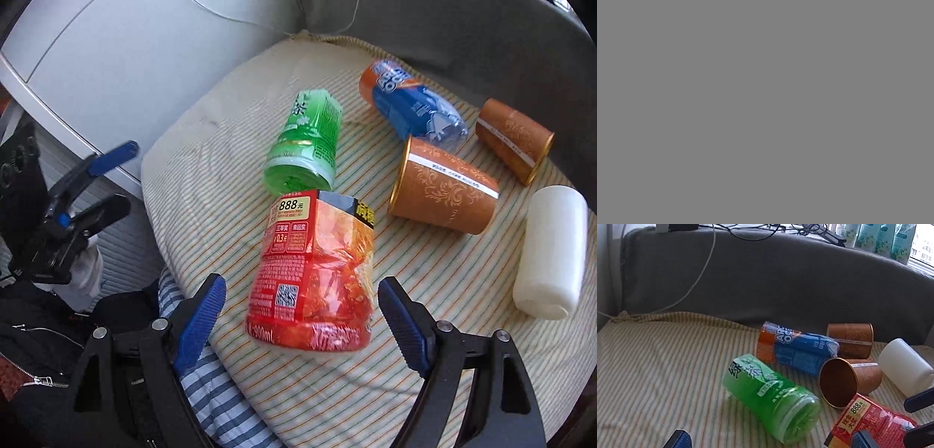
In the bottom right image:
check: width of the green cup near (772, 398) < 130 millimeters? yes
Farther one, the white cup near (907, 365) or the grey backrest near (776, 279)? the grey backrest
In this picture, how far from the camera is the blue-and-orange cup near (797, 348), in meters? 0.338 meters
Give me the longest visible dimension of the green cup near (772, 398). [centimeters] 12.4 centimeters
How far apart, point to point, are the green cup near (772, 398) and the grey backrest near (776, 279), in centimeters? 30.2 centimeters
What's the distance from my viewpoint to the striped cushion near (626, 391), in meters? 0.281 meters
